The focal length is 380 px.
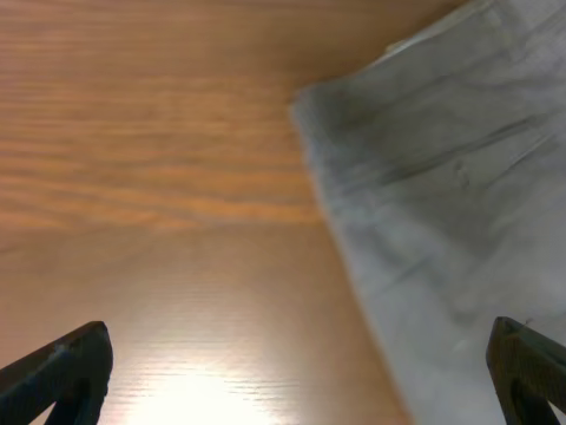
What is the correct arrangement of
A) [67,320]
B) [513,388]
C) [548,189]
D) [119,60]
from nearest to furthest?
1. [513,388]
2. [548,189]
3. [67,320]
4. [119,60]

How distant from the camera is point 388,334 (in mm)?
304

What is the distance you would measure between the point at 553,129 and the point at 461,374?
0.206 m

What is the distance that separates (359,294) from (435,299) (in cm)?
6.1

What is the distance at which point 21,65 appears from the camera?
1.089 ft

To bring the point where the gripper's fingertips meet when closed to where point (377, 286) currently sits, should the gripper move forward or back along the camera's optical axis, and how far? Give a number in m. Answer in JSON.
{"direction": "forward", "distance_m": 0.211}

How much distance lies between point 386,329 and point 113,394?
0.221 meters

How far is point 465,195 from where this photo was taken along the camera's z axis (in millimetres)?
298

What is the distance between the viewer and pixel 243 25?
13.10 inches

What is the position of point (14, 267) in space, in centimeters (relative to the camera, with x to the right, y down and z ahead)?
(-21.8, 4.5, 31.6)

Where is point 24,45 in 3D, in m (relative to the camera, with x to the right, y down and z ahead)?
(-0.223, -0.144, 0.334)

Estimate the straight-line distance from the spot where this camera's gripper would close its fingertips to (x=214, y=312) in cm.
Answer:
22.7

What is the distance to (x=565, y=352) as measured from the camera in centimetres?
7.1

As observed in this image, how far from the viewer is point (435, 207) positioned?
0.303 m

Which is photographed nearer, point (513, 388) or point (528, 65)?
point (513, 388)

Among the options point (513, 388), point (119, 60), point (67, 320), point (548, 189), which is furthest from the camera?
point (119, 60)

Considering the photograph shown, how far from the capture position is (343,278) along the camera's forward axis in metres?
0.311

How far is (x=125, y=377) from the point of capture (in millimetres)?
304

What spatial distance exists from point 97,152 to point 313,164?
7.12 inches

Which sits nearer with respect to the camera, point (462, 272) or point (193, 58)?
point (462, 272)

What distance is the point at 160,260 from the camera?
315 millimetres

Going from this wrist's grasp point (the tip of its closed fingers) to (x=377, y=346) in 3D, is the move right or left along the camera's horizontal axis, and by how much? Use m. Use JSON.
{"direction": "right", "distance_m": 0.073}

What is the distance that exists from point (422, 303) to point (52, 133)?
337 mm

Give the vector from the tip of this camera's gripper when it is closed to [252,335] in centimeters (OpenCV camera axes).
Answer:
(-2.7, 6.4, 21.2)

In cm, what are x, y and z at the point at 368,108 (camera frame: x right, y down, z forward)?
(7.1, -8.6, 31.4)

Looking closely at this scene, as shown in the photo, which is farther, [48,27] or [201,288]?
[48,27]

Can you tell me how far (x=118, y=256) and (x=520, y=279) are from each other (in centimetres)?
32.6
